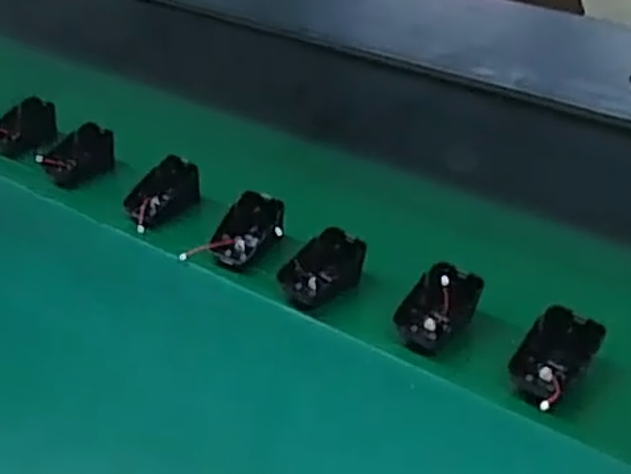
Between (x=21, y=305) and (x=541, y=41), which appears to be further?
(x=541, y=41)

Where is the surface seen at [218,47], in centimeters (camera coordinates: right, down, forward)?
(-11.9, -23.5, 100.5)

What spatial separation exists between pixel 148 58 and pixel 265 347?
1.999ft

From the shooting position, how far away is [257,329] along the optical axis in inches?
22.12

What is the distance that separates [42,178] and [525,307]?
439mm

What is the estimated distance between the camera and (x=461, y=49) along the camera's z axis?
3.344 ft

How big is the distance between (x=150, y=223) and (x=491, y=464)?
1.144ft

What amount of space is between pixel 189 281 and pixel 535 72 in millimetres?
552

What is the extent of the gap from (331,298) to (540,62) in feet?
1.816

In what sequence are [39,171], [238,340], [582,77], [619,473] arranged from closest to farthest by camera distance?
[619,473] < [238,340] < [39,171] < [582,77]

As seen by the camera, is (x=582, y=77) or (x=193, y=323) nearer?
(x=193, y=323)

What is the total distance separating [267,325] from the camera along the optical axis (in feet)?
1.851

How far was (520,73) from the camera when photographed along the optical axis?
964 mm

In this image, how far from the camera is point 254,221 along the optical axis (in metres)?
0.664

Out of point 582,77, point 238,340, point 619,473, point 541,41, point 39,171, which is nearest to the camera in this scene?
point 619,473

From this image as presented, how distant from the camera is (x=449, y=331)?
0.574 m

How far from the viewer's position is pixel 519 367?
539mm

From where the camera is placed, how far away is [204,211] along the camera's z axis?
699 mm

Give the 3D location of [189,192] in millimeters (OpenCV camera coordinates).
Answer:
(-110, -39, 709)

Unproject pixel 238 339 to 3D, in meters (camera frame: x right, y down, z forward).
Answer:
(-0.053, 0.070, 0.557)

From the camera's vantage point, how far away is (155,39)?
1.045 meters

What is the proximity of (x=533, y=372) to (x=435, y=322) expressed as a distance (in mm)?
76

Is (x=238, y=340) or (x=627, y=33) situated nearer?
(x=238, y=340)
